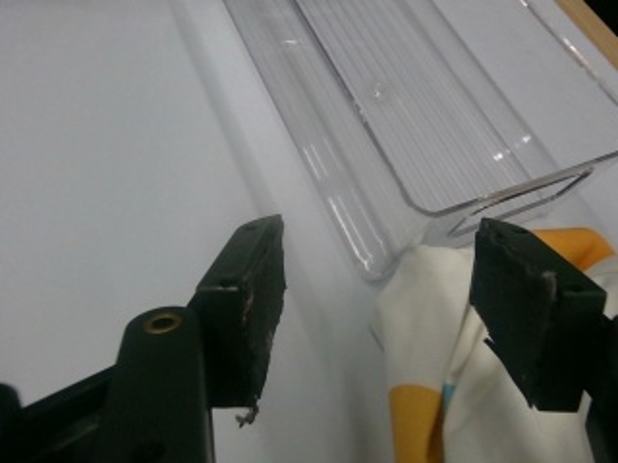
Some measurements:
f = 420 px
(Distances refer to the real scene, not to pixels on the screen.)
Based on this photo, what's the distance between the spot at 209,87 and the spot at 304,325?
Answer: Just about 165mm.
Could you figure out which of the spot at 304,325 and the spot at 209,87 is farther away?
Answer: It would be the spot at 209,87.
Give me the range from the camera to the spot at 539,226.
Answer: About 269mm from the camera.
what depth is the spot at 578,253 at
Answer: Roughly 209mm.
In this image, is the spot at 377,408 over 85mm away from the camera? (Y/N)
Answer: Y
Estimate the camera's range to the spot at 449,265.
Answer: It's roughly 182mm from the lens.
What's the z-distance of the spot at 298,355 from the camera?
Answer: Estimated at 205mm.
